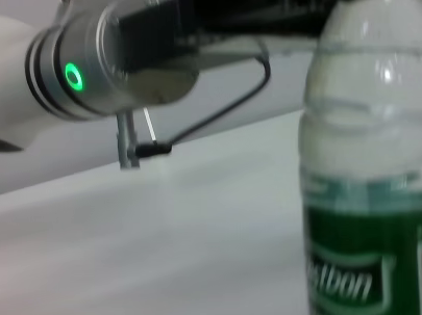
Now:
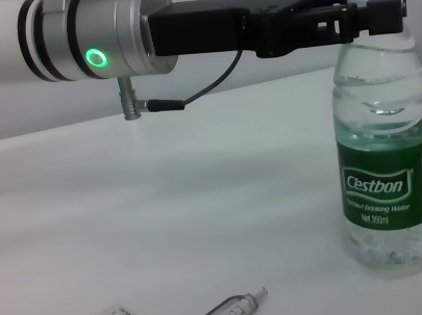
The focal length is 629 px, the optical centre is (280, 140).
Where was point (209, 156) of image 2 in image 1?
[235, 196]
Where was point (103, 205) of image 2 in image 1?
[134, 252]
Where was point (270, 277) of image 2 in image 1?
out of view
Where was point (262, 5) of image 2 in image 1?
moved
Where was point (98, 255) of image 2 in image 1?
[131, 305]
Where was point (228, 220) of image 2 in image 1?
[256, 264]
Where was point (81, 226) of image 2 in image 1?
[114, 274]
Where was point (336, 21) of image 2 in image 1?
moved
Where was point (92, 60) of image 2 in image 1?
moved
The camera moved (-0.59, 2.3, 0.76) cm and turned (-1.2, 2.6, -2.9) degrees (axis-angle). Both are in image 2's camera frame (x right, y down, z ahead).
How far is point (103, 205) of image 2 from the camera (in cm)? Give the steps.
In image 1: (134, 252)
Lens distortion: small
Without the rotation = (134, 252) rotated by (1.2, -2.6, 2.9) degrees = (99, 231)
Disparity in y = 231 - 205 = 26 px
Pixels from centre = 231 - 140 = 91 px
Depth = (focal length * move down - pixels from centre * move ahead) / disparity = (629 * 2.3 - 91 * 0.76) / 26 = (1446.7 - 69.16) / 26 = 1377.54 / 26 = 53.0 cm
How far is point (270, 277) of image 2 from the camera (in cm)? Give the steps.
In image 1: out of view, so can't triangulate
Estimated depth ≈ 41.7 cm
